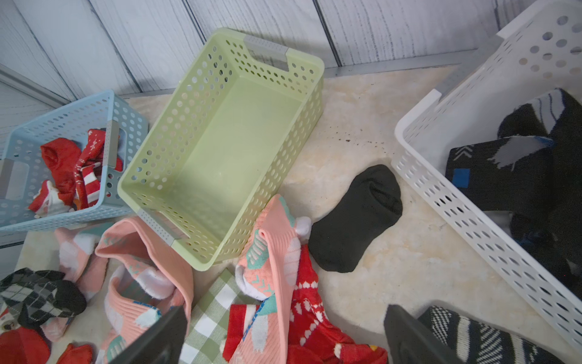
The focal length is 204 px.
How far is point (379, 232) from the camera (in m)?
0.27
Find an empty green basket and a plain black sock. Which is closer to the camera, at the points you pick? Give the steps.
Empty green basket: at (221, 141), depth ≈ 37.2 cm
Plain black sock: at (355, 221), depth ≈ 27.7 cm
Depths: 27.7 < 37.2
Answer: plain black sock
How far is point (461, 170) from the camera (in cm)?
24.2
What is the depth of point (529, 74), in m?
0.26
